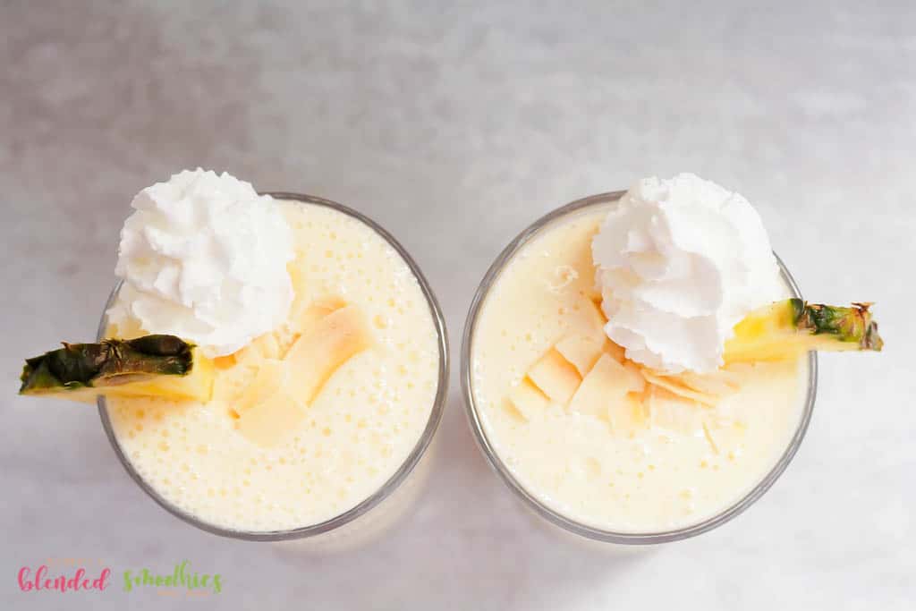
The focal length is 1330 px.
| the glass seen at (532, 498) grip opening (metres) | 0.09 |
| width (the swirl of whipped cream seen at (682, 271)) (metres) | 0.05 |
| the pineapple wedge seen at (122, 370) camera depth (metres) | 0.30 |
| the pineapple milkshake seen at (262, 360) est. width (metres) | 0.08 |
